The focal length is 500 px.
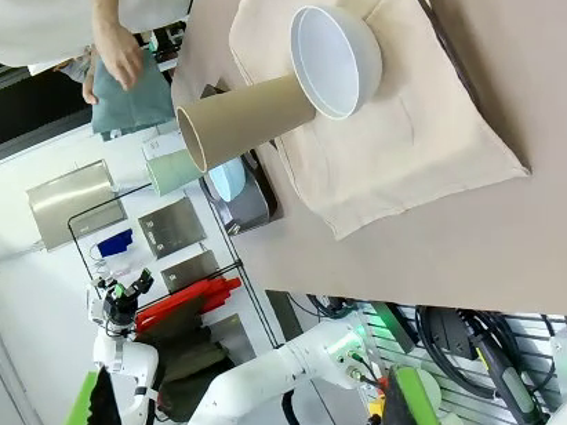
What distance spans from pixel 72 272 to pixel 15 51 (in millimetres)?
3852

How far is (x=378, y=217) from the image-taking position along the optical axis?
1.993 feet

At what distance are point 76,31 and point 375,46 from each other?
82.2 cm

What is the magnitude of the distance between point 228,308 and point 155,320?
814 mm

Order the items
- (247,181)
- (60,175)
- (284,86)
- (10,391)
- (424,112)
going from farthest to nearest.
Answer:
(60,175), (10,391), (247,181), (284,86), (424,112)

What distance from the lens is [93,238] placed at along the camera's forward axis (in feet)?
14.919

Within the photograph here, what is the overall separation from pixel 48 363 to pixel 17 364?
327 mm

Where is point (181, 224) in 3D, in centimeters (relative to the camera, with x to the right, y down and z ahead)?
(-100.2, 11.3, 485.8)

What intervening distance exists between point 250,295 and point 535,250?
15.142 feet

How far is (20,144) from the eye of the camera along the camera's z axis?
4.300 meters

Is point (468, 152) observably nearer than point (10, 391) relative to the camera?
Yes

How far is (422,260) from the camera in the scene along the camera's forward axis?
0.558 metres

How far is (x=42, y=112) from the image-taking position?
4.388 meters

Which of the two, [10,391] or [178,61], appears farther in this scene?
[10,391]

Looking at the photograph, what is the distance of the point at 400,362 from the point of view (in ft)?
3.443

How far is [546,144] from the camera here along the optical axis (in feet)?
1.103

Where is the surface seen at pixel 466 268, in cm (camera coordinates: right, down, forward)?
(18.8, 5.5, 48.8)

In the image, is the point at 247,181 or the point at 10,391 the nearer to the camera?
the point at 247,181

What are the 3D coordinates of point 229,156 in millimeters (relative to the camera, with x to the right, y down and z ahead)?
(-63, -66, 587)

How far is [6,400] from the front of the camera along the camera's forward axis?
148.33 inches

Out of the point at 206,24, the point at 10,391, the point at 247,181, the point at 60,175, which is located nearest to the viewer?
the point at 206,24

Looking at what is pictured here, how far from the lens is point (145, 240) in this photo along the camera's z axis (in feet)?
15.513

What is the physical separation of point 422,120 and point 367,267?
30.0 centimetres
